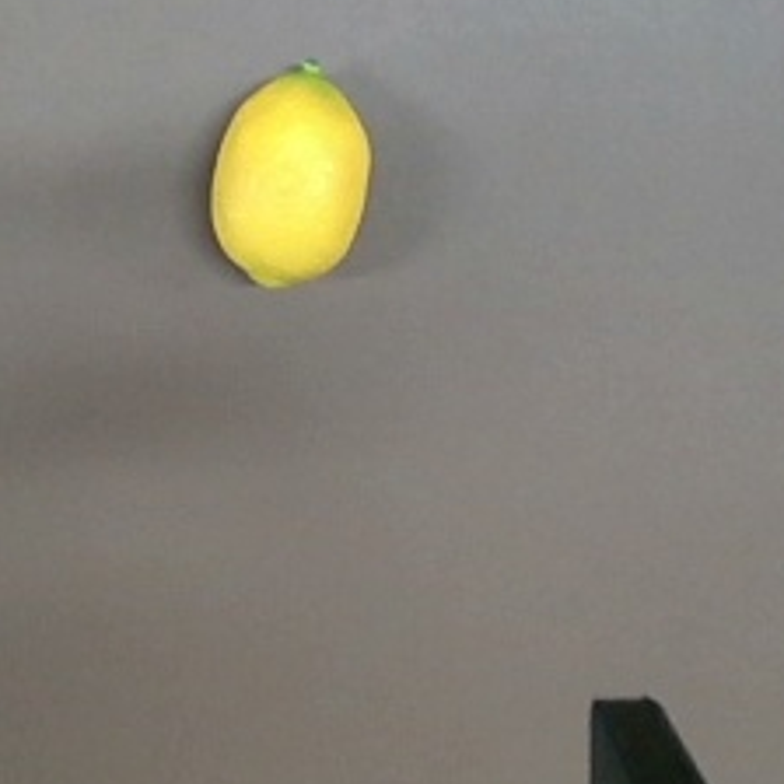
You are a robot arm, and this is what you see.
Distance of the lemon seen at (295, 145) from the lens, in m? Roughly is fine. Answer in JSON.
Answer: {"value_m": 0.52}
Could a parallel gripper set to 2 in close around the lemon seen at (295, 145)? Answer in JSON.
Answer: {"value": false}
